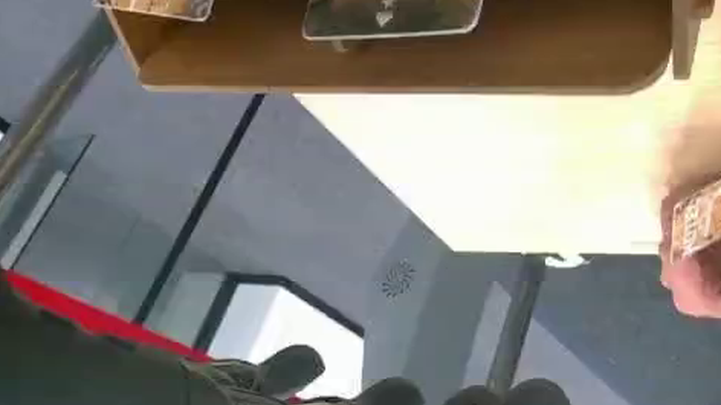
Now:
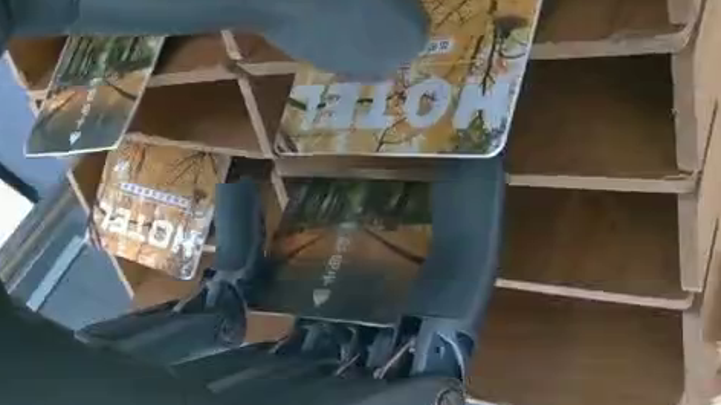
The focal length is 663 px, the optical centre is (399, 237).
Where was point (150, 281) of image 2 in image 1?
[162, 50]
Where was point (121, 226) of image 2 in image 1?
out of view
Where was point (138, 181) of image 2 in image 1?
out of view
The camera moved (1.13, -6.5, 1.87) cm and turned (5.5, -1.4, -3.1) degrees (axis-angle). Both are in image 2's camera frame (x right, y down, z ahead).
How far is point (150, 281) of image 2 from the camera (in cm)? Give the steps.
Match in image 1: (162, 50)
Lens distortion: small
With the camera's turn undone = (162, 50) rotated by (-5.5, 1.4, 3.1) degrees = (194, 107)
Parallax in y = 107 - 281 = -174 px
Pixels from centre = 107 - 237 = -130 px
Depth = (focal length × move down - pixels from centre × move ahead) / parallax = (663 × (-6.5) - (-130) × 1.87) / (-174) = (-4309.5 - (-243.1)) / (-174) = -4066.4 / (-174) = 23.4 cm
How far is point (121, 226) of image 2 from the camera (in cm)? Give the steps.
Match in image 1: out of view, so can't triangulate
Depth by eye ≈ 21.9 cm
